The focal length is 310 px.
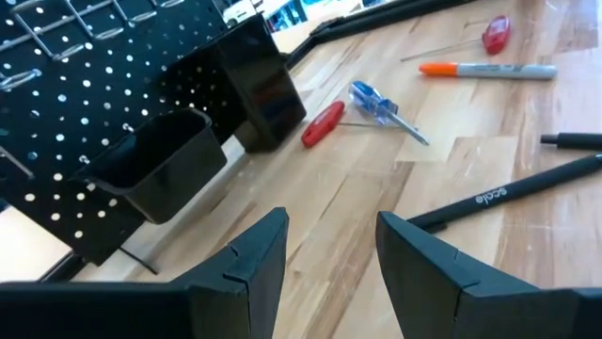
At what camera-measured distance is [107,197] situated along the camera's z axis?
309 mm

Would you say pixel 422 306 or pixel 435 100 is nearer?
pixel 422 306

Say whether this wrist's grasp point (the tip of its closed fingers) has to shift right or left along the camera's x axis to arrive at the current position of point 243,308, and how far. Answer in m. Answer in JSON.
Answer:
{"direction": "left", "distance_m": 0.021}

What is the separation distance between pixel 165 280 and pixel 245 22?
26.8cm

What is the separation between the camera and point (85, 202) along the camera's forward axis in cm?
29.4

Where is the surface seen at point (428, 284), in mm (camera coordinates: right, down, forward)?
(28, 25, 69)

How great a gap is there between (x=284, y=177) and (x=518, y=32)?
0.313 meters

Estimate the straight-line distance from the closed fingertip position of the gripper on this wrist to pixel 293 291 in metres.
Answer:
0.118

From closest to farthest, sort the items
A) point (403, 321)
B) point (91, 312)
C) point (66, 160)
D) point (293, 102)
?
point (91, 312) → point (403, 321) → point (66, 160) → point (293, 102)

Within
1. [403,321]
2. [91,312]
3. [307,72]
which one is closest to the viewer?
[91,312]

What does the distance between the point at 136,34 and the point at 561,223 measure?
0.400 m

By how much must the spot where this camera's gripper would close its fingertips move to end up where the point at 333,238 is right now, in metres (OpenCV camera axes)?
(0.012, 0.031, 0.120)

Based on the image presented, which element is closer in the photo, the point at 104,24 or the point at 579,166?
the point at 579,166

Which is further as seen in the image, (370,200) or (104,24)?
(104,24)

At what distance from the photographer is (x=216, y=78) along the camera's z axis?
0.334m

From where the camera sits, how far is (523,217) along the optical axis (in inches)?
7.04

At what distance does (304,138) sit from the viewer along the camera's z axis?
0.344 meters

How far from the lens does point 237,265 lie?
0.066 m

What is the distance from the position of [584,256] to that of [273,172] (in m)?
0.261

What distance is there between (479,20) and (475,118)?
23.8cm

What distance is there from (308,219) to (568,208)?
0.171 metres

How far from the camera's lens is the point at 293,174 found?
31.9 centimetres

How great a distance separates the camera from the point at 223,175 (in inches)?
15.22

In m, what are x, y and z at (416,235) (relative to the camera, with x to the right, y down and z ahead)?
(0.031, 0.017, 0.083)

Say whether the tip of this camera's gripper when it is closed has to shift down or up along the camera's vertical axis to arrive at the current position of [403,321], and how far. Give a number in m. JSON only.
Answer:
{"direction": "down", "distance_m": 0.021}

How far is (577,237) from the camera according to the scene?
158mm

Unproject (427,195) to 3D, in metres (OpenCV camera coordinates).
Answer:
(0.090, 0.017, 0.222)
